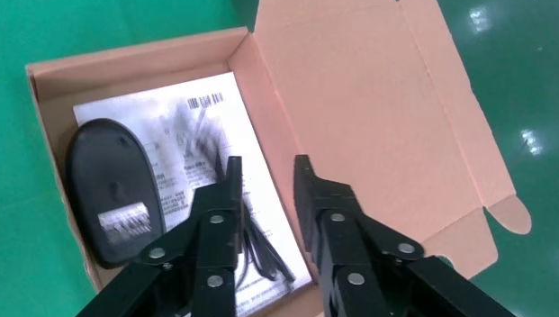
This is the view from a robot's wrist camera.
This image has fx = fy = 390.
Which is further off, the spot at (318, 131) or the spot at (74, 267)?
The spot at (318, 131)
Give me the direct distance from the mouse at (108, 192) to the leaflet at (196, 121).
About 10.1 centimetres
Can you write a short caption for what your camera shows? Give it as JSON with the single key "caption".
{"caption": "A black gripper over an open cardboard box holding a dark rounded device, a printed sheet and a bundled cable"}
Check if the spot at (119, 162) is closer to camera than the leaflet at (196, 121).
Yes
Okay, how far behind the mouse at (108, 192) does the spot at (440, 225) sit?
About 9.0 centimetres
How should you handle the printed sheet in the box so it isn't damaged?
Grip lightly, avoid creasing it
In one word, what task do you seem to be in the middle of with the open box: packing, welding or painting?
Packing
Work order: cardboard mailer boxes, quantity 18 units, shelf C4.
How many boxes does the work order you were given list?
The work order lists 18 units.
